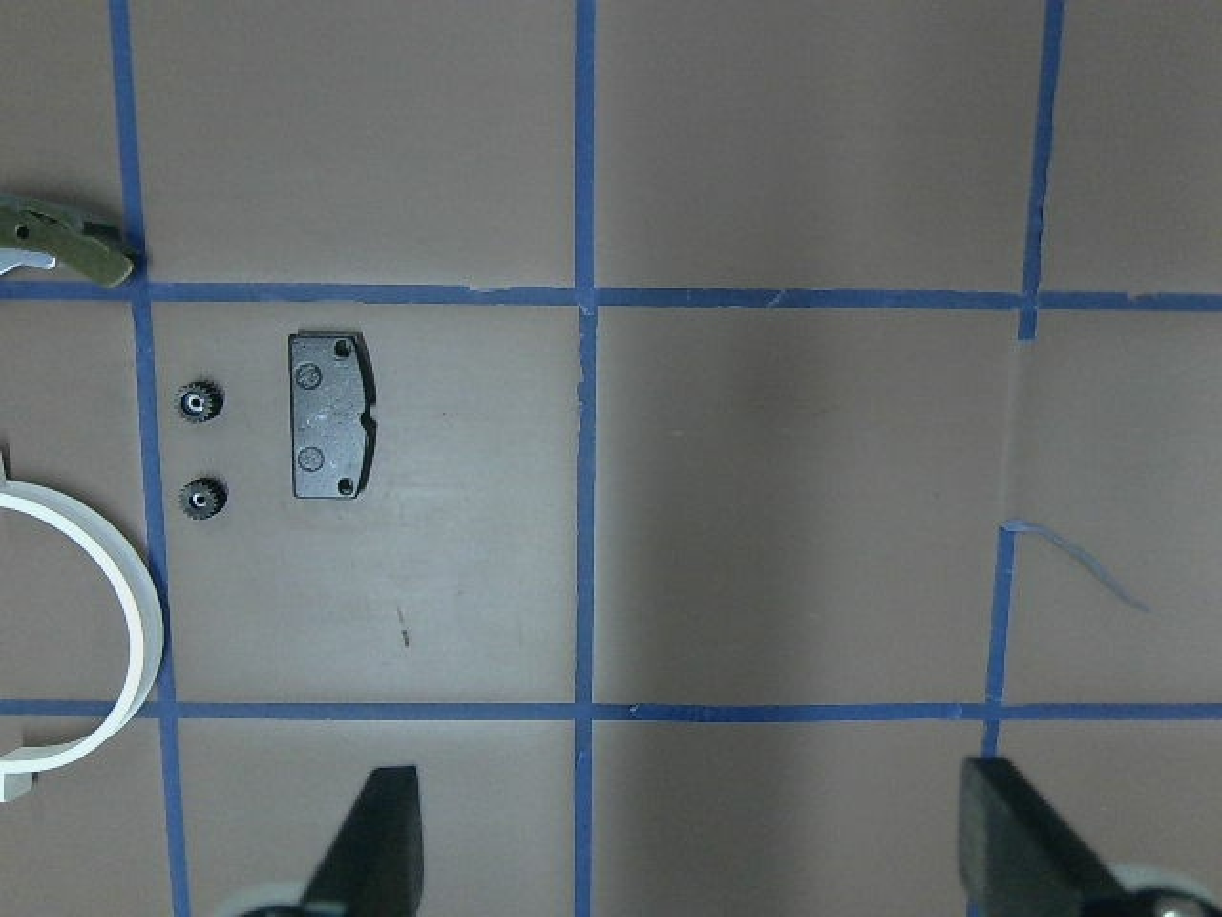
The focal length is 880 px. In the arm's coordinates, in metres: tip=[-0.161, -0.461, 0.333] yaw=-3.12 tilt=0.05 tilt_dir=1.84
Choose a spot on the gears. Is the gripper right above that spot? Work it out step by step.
Gears: pixel (191, 402)
Spot straight below the gripper: (631, 470)
Gap right in the picture ≈ -0.236 m
Gap up in the picture ≈ 0.040 m
Picture right, in the arm's axes = (cos(yaw), sin(yaw)) = (cos(-3.12), sin(-3.12)) = (-1.000, -0.022)
Picture up, in the arm's axes = (-sin(yaw), cos(yaw)) = (0.022, -1.000)
Move = gap right · picture right + gap up · picture up = -0.236 · (-1.000, -0.022) + 0.040 · (0.022, -1.000) = (0.237, -0.035) m
Goal = tip + move = (-0.161, -0.461) + (0.237, -0.035) = (0.076, -0.496) m
Length of the move = √(0.237² + (-0.035)²) = 0.240 m
Lined up (within 0.02 m)? 0.240 ≥ 0.02, so no
